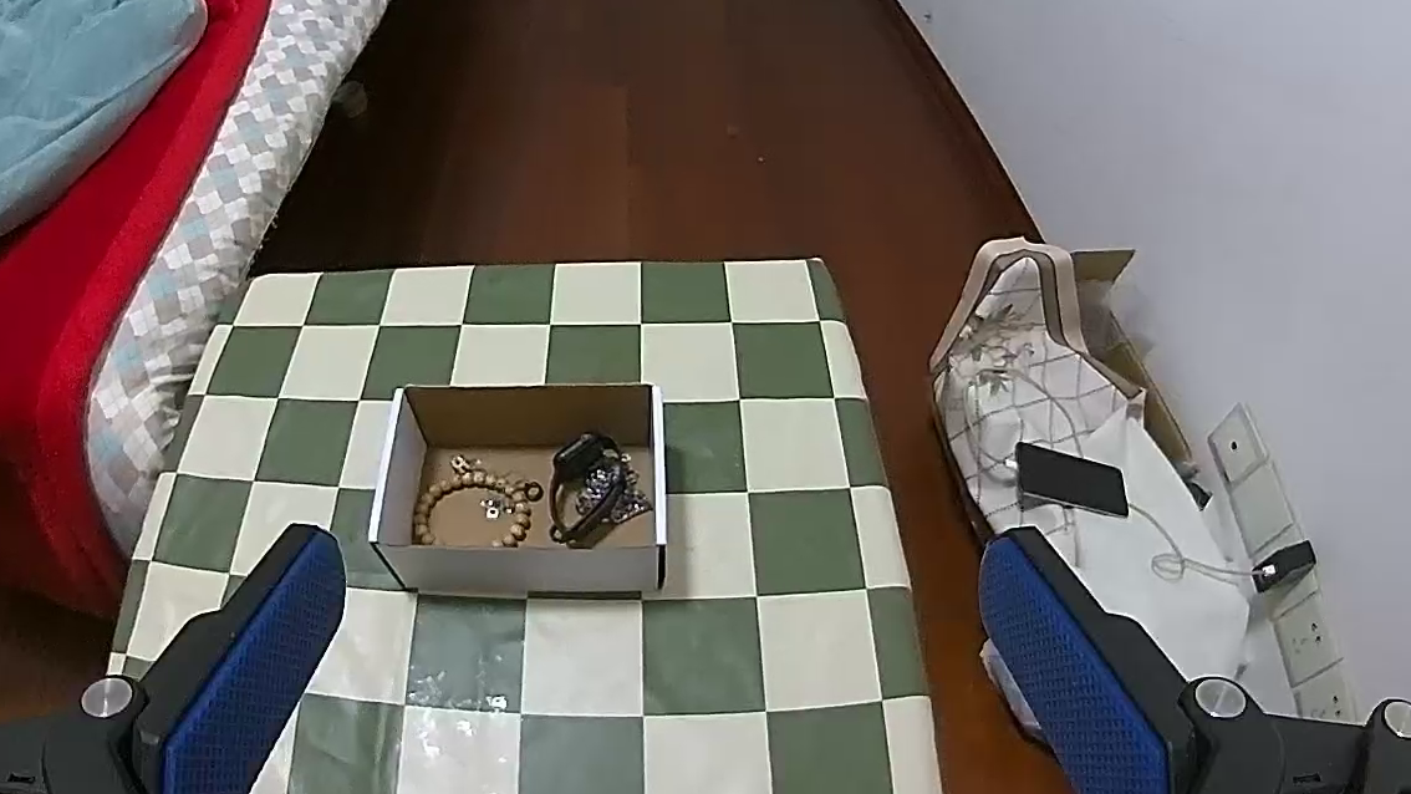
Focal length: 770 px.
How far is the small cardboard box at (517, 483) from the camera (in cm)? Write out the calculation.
Actual size ≈ 14.1 cm
Edges: (517, 387), (519, 595)
Size in the image = √((519 − 517)² + (595 − 387)²) = 208 px
Depth = focal length × actual size / size in the image = 770 × 14.1 / 208 = 52.2 cm
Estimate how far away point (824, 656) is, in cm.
45.4
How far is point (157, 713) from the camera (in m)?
0.063
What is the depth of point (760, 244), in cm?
137.0
